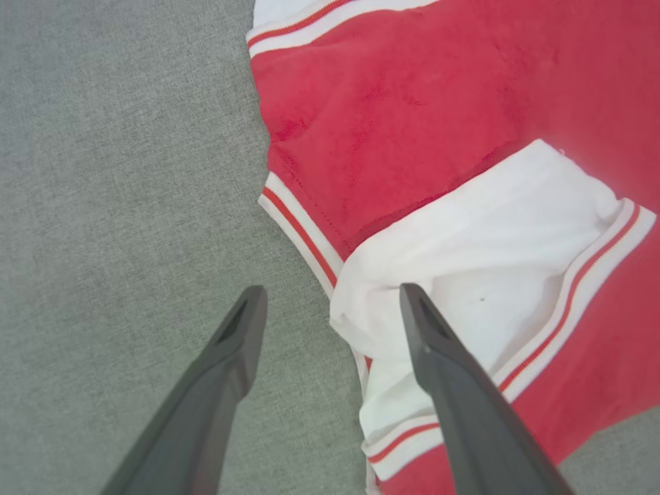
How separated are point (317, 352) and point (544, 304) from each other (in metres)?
0.115

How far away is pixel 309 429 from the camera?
0.556ft

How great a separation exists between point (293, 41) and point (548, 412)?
22.8 cm

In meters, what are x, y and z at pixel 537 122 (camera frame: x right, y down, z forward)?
(0.108, -0.065, 0.169)

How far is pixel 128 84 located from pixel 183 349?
15.4 cm

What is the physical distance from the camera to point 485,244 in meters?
0.158

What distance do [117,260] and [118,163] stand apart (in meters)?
0.054

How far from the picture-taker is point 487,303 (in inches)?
6.40

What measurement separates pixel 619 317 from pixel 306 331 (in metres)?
0.157

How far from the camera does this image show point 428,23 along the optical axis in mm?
169

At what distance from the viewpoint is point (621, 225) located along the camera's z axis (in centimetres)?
16.4

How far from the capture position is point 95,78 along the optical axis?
0.646 feet

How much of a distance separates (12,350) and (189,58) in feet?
0.623

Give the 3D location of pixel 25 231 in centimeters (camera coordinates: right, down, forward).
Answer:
(-17.1, -0.9, 18.7)

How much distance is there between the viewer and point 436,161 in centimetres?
16.5

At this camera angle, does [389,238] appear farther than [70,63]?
No

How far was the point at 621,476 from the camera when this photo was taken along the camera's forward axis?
167 millimetres

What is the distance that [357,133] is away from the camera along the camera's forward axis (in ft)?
0.546

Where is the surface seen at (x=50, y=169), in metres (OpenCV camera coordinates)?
(-0.160, -0.045, 0.191)
